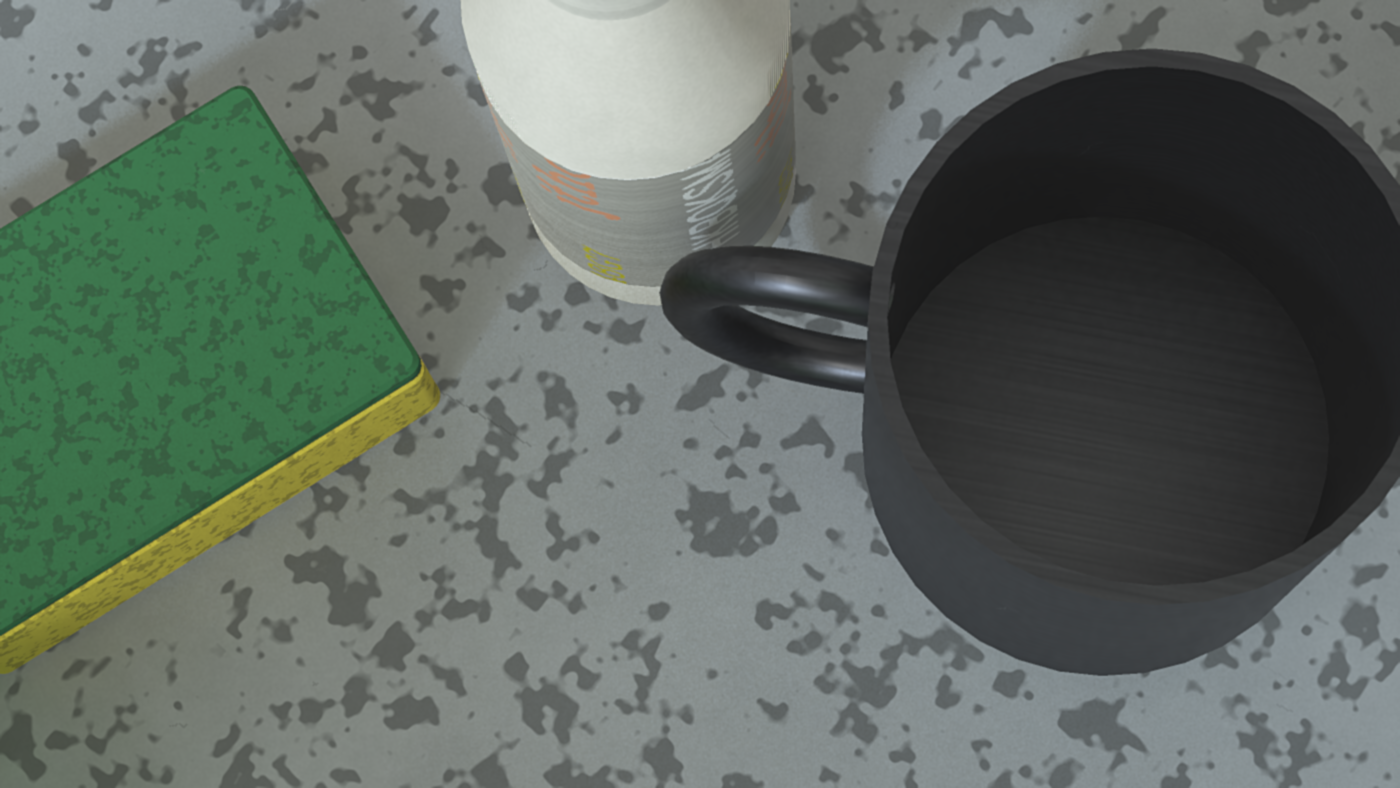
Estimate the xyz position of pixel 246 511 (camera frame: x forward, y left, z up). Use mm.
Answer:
(561, 84, -22)

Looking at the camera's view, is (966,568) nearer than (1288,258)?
Yes

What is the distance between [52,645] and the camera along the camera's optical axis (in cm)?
56.6

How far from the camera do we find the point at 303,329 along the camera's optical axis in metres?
0.544

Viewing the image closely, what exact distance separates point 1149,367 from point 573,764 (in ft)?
0.427

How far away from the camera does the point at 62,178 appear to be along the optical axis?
587 millimetres

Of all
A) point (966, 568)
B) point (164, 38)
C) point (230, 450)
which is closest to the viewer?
point (966, 568)

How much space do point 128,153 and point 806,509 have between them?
5.55 inches

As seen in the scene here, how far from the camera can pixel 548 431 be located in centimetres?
57.3

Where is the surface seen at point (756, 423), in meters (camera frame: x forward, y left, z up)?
(0.572, -0.011, -0.006)

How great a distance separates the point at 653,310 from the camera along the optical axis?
57.7 cm

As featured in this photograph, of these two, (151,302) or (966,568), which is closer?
(966,568)

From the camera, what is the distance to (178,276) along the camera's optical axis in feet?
1.795

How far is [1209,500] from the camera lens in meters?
0.561

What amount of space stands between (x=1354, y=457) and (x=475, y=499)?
0.162 metres

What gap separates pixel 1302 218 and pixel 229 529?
0.204m

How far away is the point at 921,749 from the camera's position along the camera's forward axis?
0.558 m

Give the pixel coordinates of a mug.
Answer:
(1105, 354)
